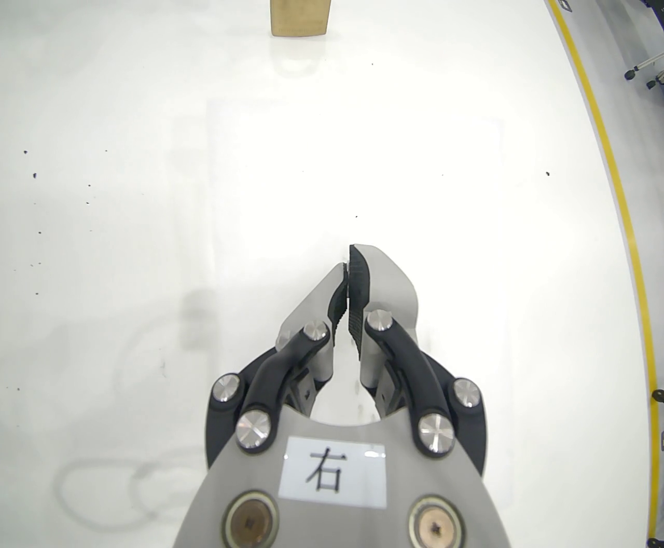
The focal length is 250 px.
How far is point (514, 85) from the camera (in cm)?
22.2
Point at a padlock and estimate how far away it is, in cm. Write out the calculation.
Position in the image: (300, 17)
Edge pixels: (270, 18), (328, 18)
Span in pixels = 328 − 270 = 58 px
Real span ≈ 4.3 cm
Distance = focal length × real span / span in pixels = 250 × 4.3 / 58 = 18.5 cm
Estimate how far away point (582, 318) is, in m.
0.202
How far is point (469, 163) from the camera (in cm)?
19.9
